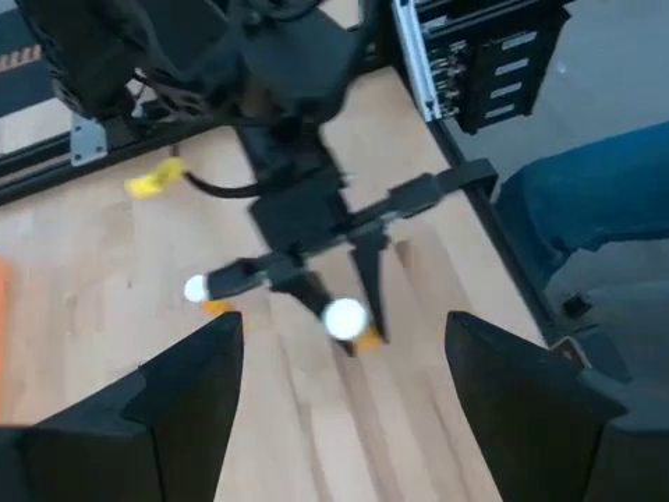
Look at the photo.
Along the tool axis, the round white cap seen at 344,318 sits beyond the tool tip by 15.6 cm.
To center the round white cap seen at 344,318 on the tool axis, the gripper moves 1.4 cm to the right and 7.9 cm down.
